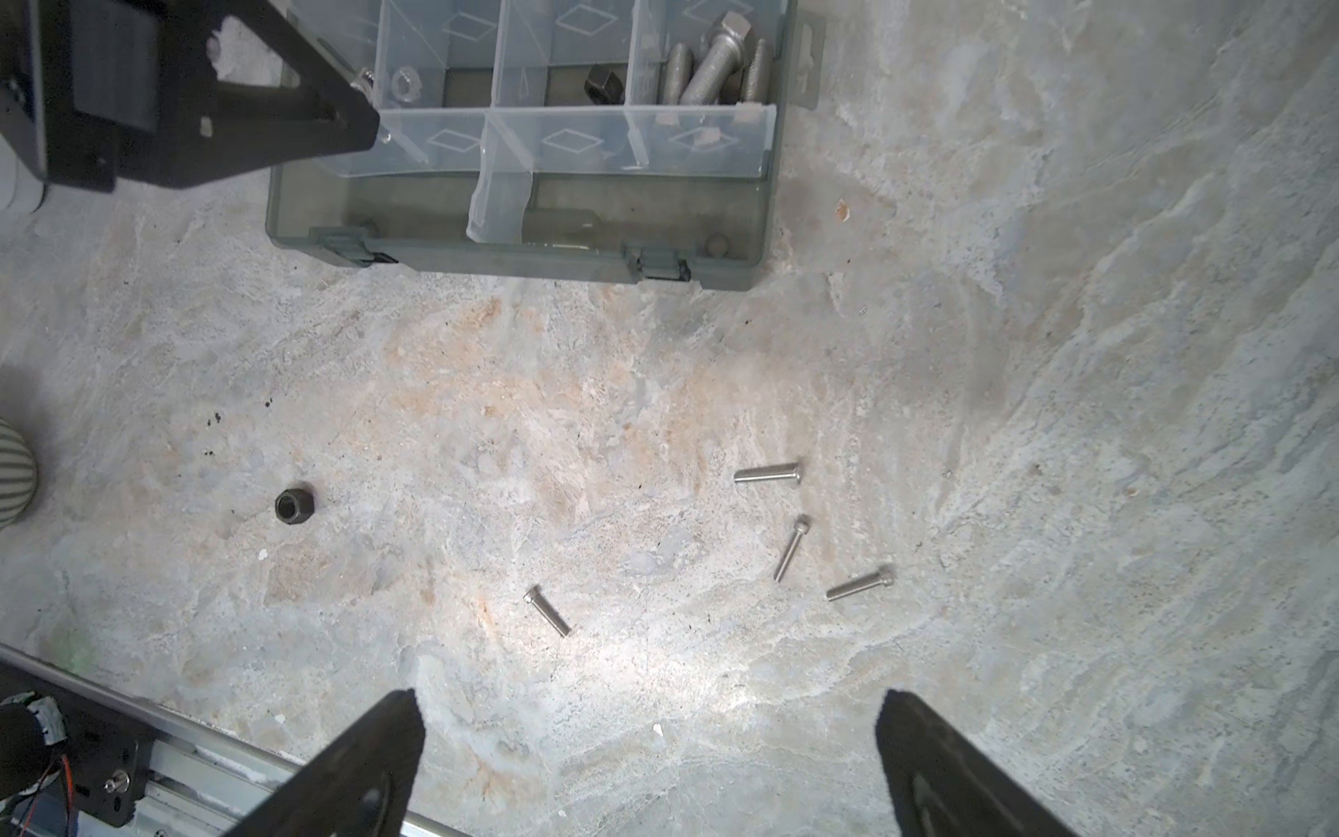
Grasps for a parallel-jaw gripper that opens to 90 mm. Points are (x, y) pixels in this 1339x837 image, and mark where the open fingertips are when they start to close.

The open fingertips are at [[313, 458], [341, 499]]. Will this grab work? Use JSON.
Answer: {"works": false, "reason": "misses"}

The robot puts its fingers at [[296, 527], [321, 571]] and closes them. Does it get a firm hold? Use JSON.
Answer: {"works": false, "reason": "finger_hits_object"}

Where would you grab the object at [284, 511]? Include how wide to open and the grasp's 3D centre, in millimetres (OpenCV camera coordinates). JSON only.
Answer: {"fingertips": [[297, 473], [302, 540]], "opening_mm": 45, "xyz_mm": [-247, 37, 334]}

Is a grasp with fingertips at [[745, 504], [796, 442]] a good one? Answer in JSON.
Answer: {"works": false, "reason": "slips"}

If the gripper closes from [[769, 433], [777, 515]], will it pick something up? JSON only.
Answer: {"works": true}

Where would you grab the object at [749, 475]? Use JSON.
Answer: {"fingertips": [[768, 432], [772, 514]]}

